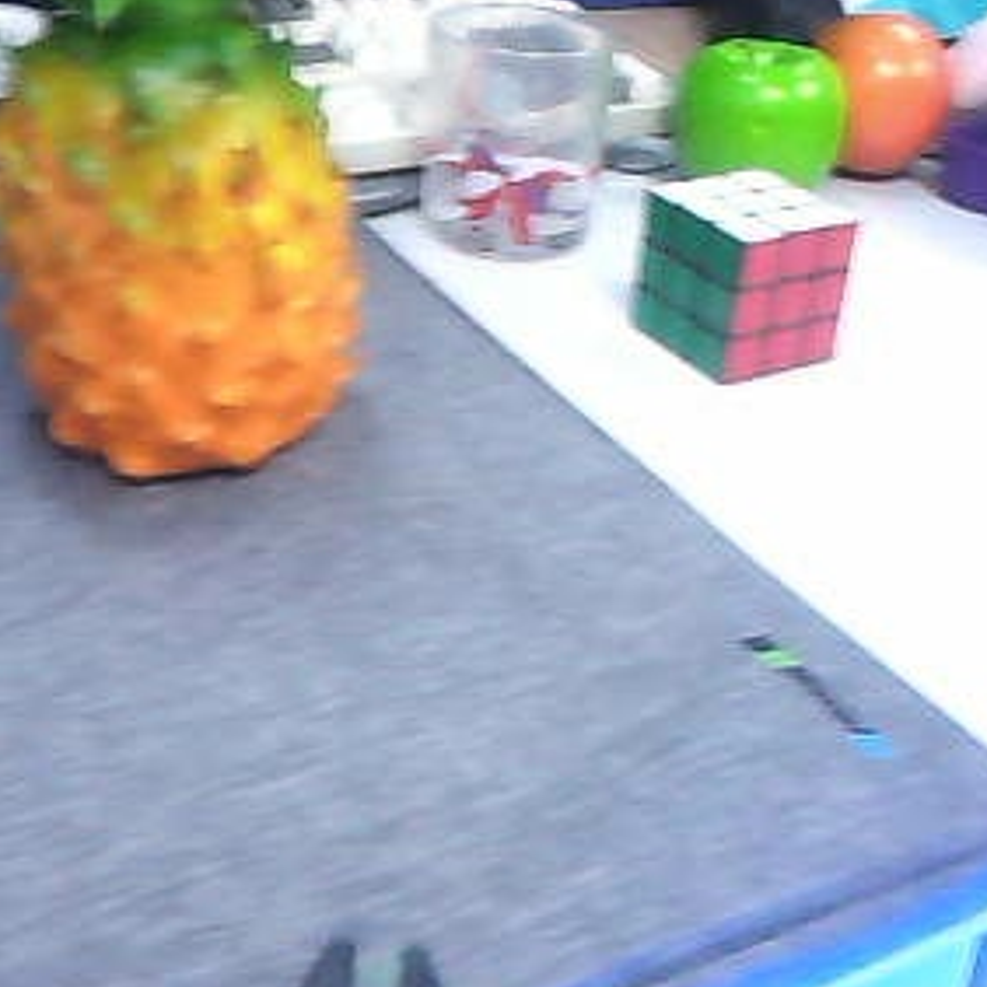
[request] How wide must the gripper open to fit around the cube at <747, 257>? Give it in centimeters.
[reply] about 7.5 centimeters
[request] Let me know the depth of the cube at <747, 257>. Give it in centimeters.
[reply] about 54.6 centimeters
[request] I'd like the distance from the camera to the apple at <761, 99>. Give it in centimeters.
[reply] about 69.6 centimeters
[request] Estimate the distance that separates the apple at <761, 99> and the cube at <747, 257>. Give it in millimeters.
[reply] about 171 millimeters
